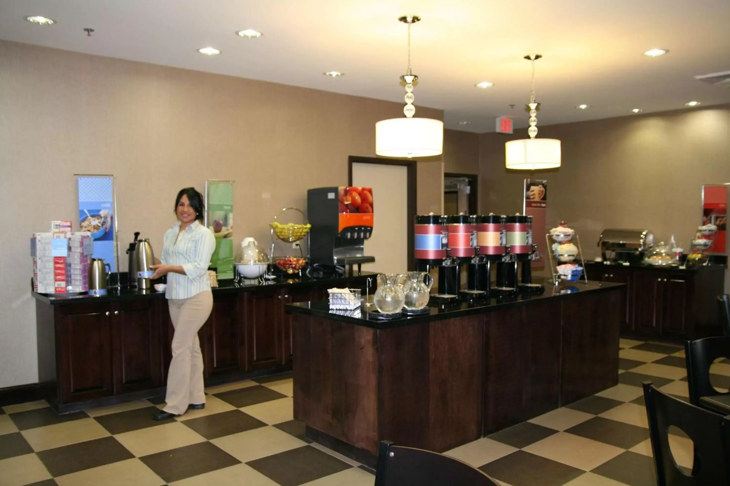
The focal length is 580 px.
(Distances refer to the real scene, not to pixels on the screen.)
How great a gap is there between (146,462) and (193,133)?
3036mm

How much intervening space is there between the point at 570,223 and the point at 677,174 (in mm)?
1608

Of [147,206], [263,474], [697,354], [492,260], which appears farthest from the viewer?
[147,206]

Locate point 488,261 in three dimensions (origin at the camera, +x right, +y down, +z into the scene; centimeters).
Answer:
(91, 14, 428)

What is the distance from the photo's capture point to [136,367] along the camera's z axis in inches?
180

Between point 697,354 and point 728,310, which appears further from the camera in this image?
point 728,310

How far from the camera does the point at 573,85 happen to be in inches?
238

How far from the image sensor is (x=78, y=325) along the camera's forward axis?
427cm

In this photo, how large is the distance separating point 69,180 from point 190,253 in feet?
4.75

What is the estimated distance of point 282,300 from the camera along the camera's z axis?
17.4 ft

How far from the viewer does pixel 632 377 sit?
17.6 feet

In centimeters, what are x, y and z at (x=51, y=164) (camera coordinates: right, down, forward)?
(-251, -63, 467)

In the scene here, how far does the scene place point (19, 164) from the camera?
14.9 feet

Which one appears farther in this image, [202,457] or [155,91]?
[155,91]

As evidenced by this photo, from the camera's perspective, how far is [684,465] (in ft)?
11.4

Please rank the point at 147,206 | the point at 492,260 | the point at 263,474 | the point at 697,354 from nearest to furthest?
the point at 697,354, the point at 263,474, the point at 492,260, the point at 147,206

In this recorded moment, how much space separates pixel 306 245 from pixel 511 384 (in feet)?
9.72

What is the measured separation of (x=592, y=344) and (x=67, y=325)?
13.2 ft

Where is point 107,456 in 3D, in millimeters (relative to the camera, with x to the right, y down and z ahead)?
(-1554, 1293, 3523)

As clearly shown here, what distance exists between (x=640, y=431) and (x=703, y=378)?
62.5 inches

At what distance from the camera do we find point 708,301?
22.3ft

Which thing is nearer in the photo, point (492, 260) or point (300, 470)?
point (300, 470)

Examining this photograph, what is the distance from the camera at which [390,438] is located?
323 cm
